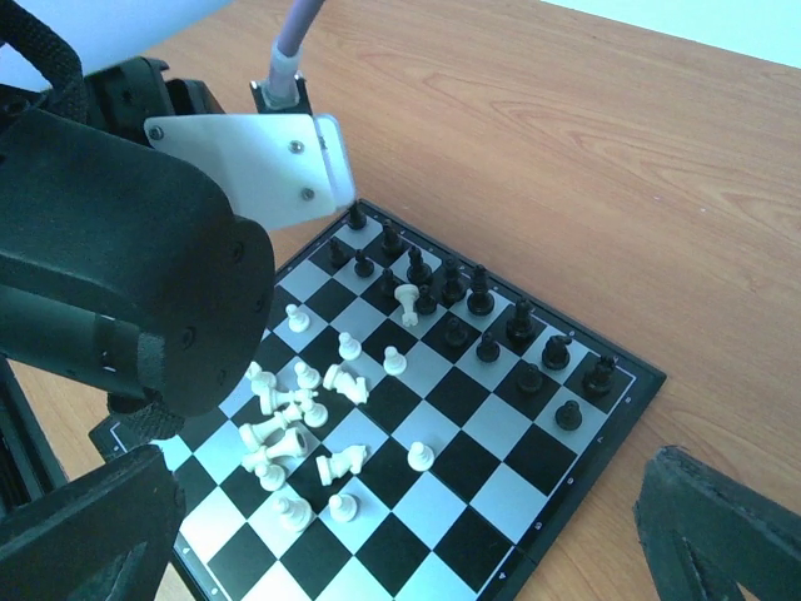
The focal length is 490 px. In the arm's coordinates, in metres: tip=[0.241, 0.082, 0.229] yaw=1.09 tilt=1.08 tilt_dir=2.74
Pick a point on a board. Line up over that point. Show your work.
Board: pixel (457, 531)
Going straight down, the gripper lands at: (459, 585)
Error right in the image ≈ 0.000 m
Error up in the image ≈ 0.026 m
Image right, in the arm's axes = (cos(yaw), sin(yaw)) = (cos(1.09), sin(1.09)) = (0.462, 0.887)
Image up, in the arm's axes = (-sin(yaw), cos(yaw)) = (-0.887, 0.462)
Move = error right × image right + error up × image up = 0.000 × (0.462, 0.887) + 0.026 × (-0.887, 0.462) = (-0.023, 0.012) m
New position = tip + move = (0.241, 0.082) + (-0.023, 0.012) = (0.218, 0.094) m
Length of the move = √((-0.023)² + 0.012²) = 0.026 m
Lined up before moving (within 0.02 m)? 0.026 ≥ 0.02, so no
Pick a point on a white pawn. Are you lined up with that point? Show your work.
White pawn: pixel (393, 359)
Going straight down, the gripper lands at: (459, 585)
Error right in the image ≈ -0.038 m
Error up in the image ≈ 0.134 m
Image right, in the arm's axes = (cos(yaw), sin(yaw)) = (cos(1.09), sin(1.09)) = (0.462, 0.887)
Image up, in the arm's axes = (-sin(yaw), cos(yaw)) = (-0.887, 0.462)
Move = error right × image right + error up × image up = -0.038 × (0.462, 0.887) + 0.134 × (-0.887, 0.462) = (-0.136, 0.028) m
New position = tip + move = (0.241, 0.082) + (-0.136, 0.028) = (0.105, 0.110) m
Length of the move = √((-0.136)² + 0.028²) = 0.139 m
Lined up (within 0.02 m)? 0.139 ≥ 0.02, so no
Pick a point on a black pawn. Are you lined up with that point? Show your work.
Black pawn: pixel (479, 301)
Going straight down, the gripper lands at: (459, 585)
Error right in the image ≈ 0.024 m
Error up in the image ≈ 0.174 m
Image right, in the arm's axes = (cos(yaw), sin(yaw)) = (cos(1.09), sin(1.09)) = (0.462, 0.887)
Image up, in the arm's axes = (-sin(yaw), cos(yaw)) = (-0.887, 0.462)
Move = error right × image right + error up × image up = 0.024 × (0.462, 0.887) + 0.174 × (-0.887, 0.462) = (-0.143, 0.102) m
New position = tip + move = (0.241, 0.082) + (-0.143, 0.102) = (0.098, 0.184) m
Length of the move = √((-0.143)² + 0.102²) = 0.176 m
Lined up (within 0.02 m)? 0.176 ≥ 0.02, so no
